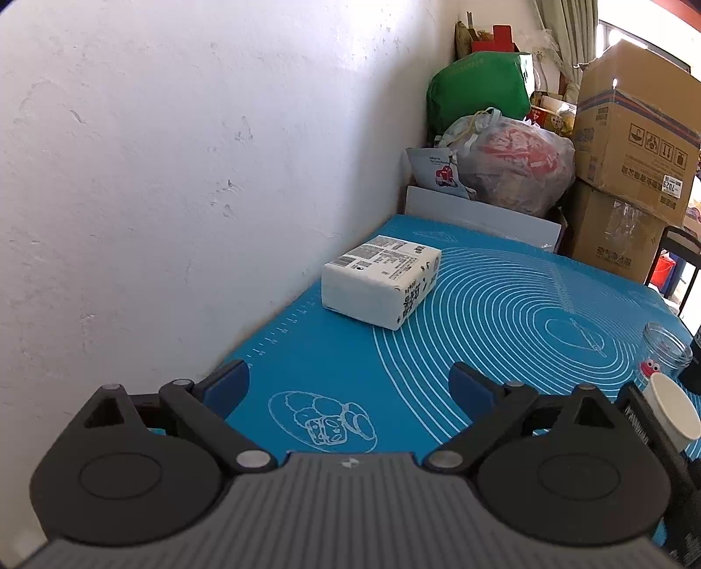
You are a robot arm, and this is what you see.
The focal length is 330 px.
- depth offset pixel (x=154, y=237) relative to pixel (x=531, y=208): -457 millimeters
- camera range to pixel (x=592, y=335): 343 millimeters
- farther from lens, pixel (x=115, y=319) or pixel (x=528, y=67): pixel (x=528, y=67)
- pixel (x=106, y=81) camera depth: 101 millimeters
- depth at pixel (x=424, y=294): 369 millimeters
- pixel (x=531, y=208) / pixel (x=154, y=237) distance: 696 millimeters
